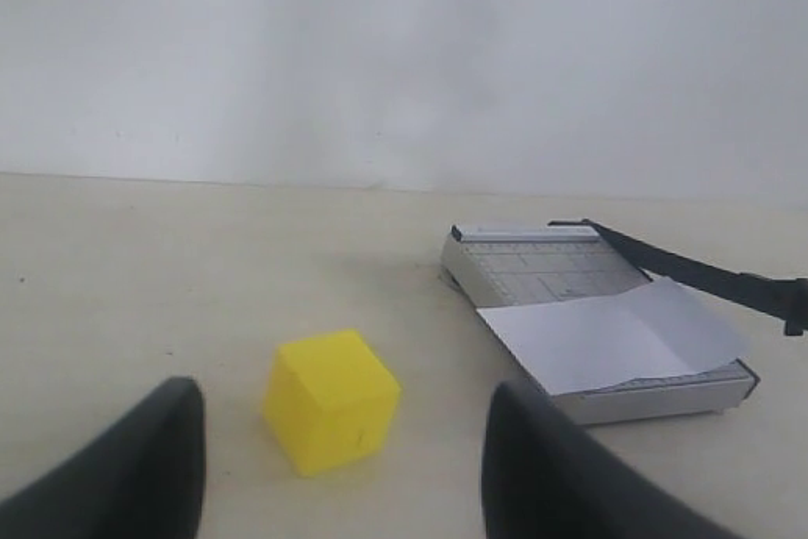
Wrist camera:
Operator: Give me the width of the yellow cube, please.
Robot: For the yellow cube, the width is 9.1 centimetres.
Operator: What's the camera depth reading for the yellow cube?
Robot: From the viewpoint of this photo, the yellow cube is 45.8 centimetres away.
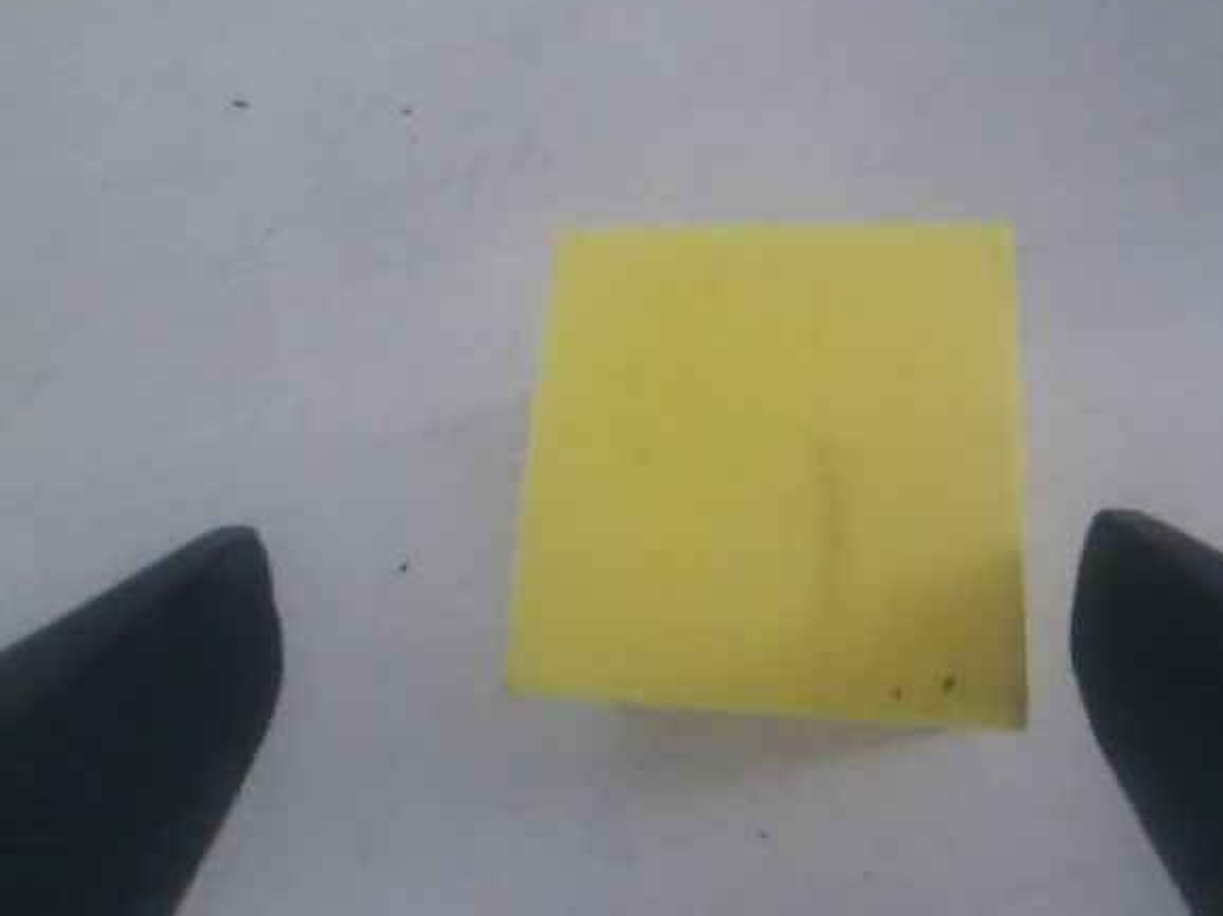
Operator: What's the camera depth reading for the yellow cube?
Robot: From the viewpoint of this photo, the yellow cube is 12.0 centimetres away.
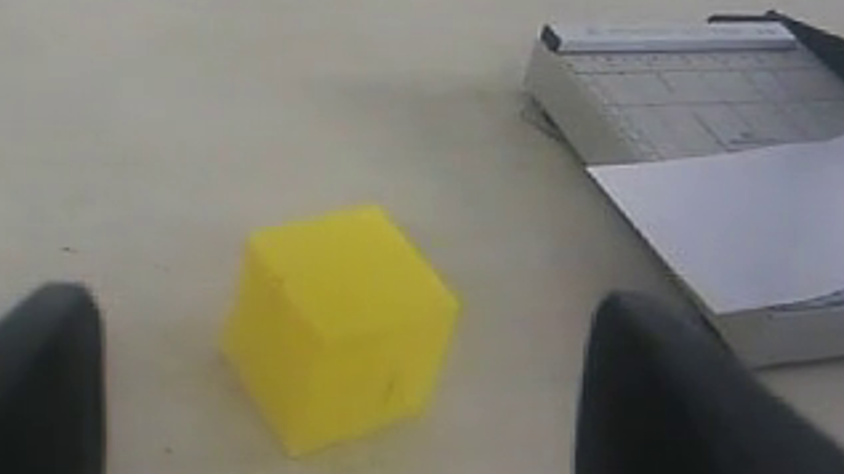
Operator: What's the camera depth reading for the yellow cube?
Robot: From the viewpoint of this photo, the yellow cube is 45.7 centimetres away.
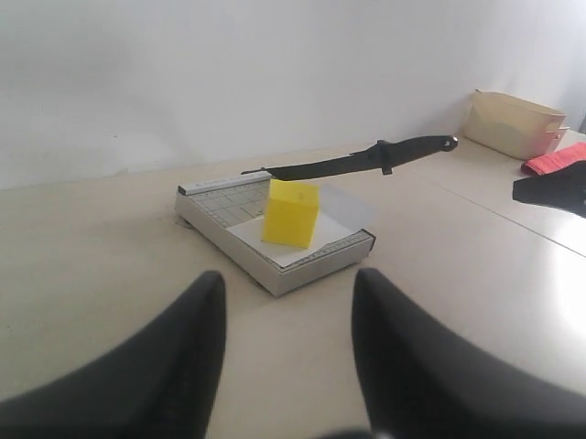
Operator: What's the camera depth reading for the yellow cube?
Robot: From the viewpoint of this photo, the yellow cube is 52.3 centimetres away.
